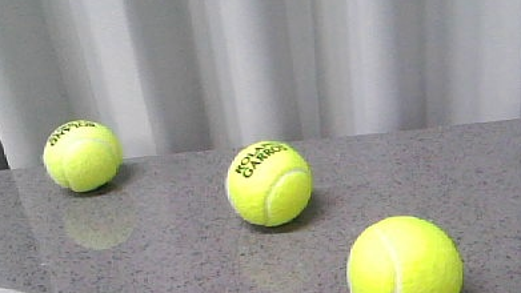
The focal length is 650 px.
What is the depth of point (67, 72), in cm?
69.2
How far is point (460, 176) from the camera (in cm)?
56.8
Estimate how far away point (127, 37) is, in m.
0.65
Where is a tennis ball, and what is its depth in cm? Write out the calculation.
Position in the image: (404, 264)
Opposite edges: (347, 273), (461, 273)
Apparent size = 461 - 347 = 114 px
Actual size ≈ 6.6 cm
Depth = focal length × actual size / apparent size = 650 × 6.6 / 114 = 37.6 cm
